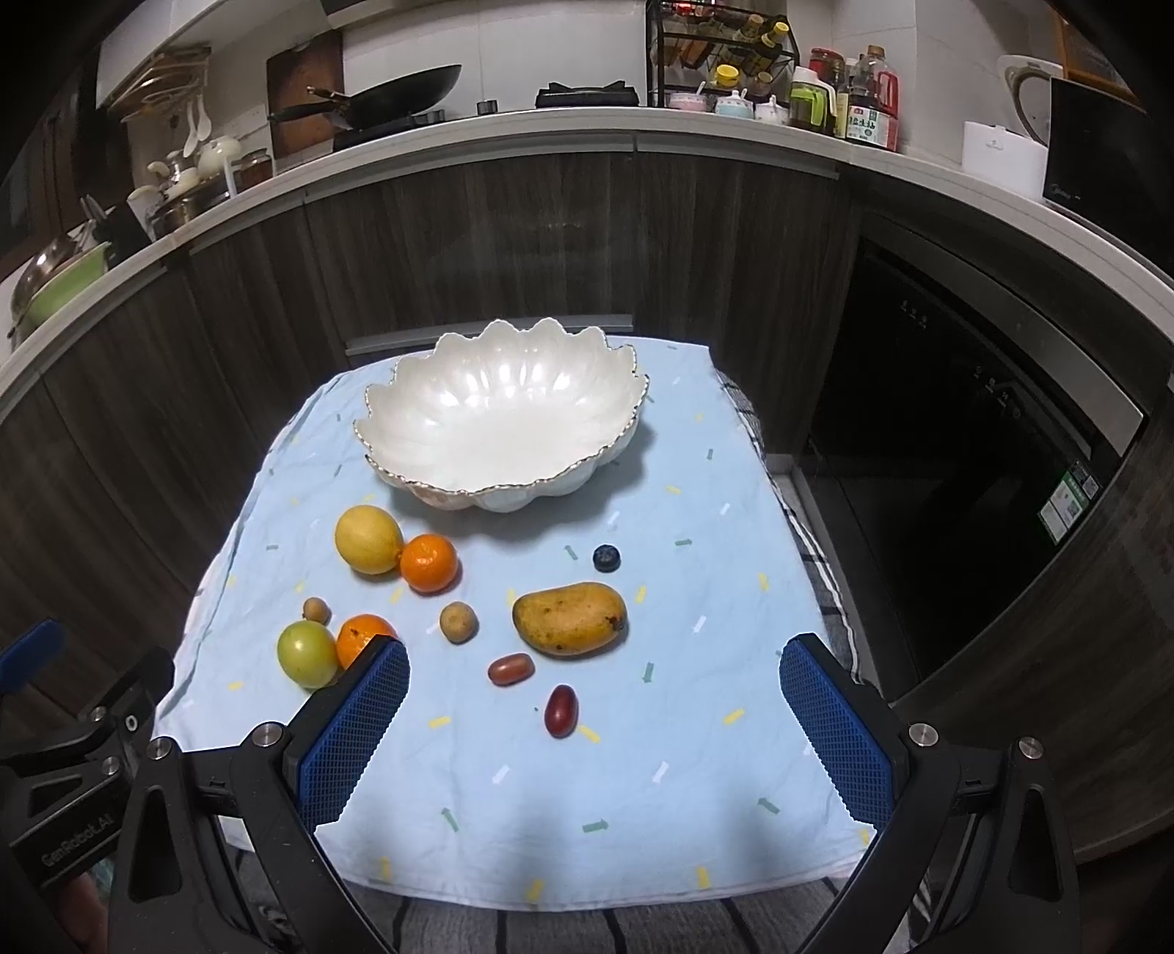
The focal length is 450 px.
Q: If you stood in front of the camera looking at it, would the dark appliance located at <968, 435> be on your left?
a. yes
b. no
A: a.
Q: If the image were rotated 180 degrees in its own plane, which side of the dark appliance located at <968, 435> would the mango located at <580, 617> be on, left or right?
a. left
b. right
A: b.
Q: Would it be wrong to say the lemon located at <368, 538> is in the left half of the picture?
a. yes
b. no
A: b.
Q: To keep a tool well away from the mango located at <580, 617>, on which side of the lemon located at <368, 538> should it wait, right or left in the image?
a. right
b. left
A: b.
